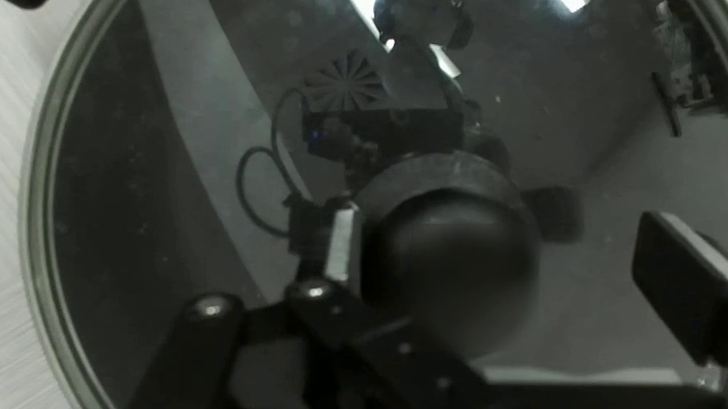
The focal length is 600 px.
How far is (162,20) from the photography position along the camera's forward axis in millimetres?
186

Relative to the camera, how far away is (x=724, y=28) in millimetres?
178

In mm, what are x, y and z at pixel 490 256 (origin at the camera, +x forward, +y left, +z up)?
(145, -31, -13)

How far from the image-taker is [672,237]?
0.478 feet

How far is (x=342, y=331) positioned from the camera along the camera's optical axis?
10.7cm

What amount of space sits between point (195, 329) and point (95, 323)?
0.110 m

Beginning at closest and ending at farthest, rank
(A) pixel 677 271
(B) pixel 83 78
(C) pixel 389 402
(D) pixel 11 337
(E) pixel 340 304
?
(C) pixel 389 402
(E) pixel 340 304
(A) pixel 677 271
(B) pixel 83 78
(D) pixel 11 337

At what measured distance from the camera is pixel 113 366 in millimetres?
202

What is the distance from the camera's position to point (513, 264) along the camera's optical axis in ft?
0.479

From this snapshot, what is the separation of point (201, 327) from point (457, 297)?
0.208ft

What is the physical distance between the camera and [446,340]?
148 millimetres

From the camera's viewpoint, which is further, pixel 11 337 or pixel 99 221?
pixel 11 337

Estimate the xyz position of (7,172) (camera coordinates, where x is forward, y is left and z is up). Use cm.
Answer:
(30.2, 17.4, 1.6)

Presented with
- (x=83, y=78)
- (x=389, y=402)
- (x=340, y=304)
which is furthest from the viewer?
(x=83, y=78)

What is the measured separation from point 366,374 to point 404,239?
0.178 feet

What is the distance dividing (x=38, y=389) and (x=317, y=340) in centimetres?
28.2

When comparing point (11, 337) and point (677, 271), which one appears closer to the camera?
point (677, 271)

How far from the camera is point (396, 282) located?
0.146m

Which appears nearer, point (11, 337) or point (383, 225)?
point (383, 225)

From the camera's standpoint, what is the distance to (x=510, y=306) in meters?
0.147

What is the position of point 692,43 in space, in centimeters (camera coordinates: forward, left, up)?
(18.2, -10.3, 5.1)

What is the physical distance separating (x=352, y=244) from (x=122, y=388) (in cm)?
11.0

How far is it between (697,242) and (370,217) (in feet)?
0.258
